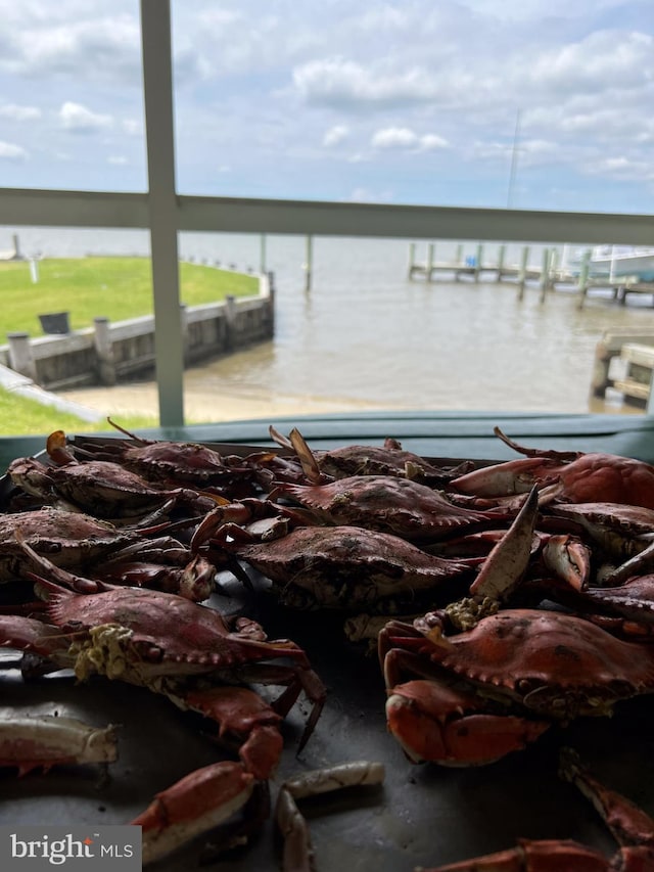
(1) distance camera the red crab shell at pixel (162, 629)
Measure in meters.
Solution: 0.450 m
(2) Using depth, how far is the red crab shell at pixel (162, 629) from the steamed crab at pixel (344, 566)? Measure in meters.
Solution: 0.104 m
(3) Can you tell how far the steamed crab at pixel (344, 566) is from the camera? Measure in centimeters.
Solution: 47.6 cm
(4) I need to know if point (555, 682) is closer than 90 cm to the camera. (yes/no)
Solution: Yes
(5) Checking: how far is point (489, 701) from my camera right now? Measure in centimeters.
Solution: 44.4 cm
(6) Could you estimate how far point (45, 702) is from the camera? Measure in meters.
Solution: 0.456 m
